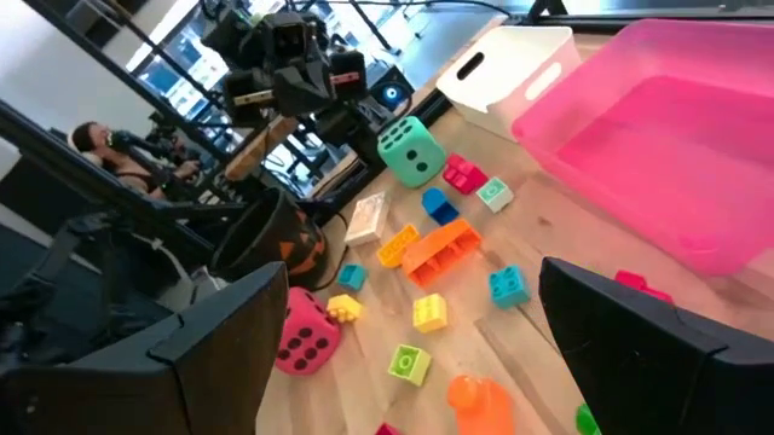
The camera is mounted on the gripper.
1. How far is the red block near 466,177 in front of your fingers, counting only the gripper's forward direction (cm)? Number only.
42
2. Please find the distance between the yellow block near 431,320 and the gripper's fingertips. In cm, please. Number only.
32
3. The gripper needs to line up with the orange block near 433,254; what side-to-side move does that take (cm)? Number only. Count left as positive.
-4
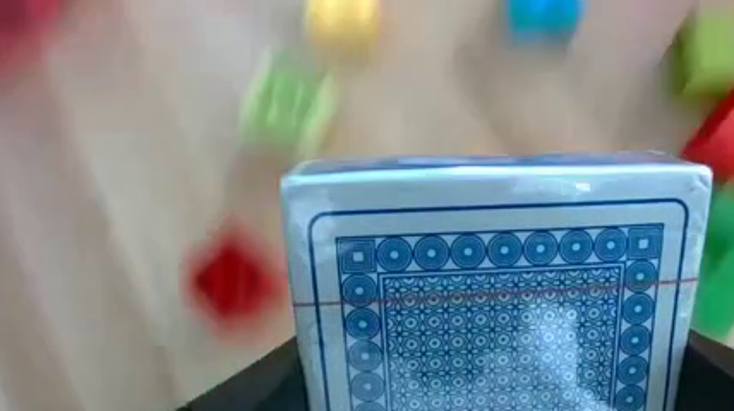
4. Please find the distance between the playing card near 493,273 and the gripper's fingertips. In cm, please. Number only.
3
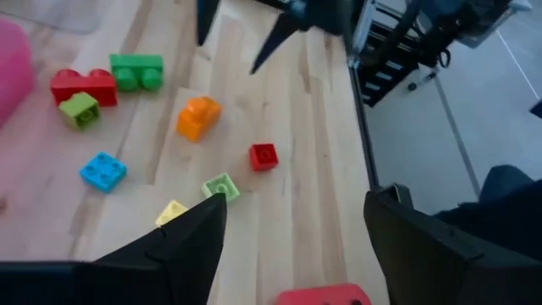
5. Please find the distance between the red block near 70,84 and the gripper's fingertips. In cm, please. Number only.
32
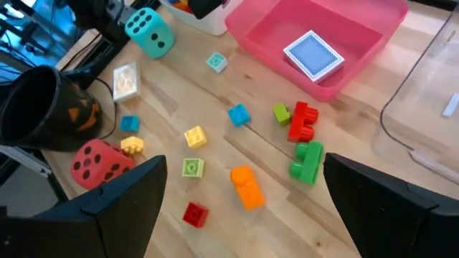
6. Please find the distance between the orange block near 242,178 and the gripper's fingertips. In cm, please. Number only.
25
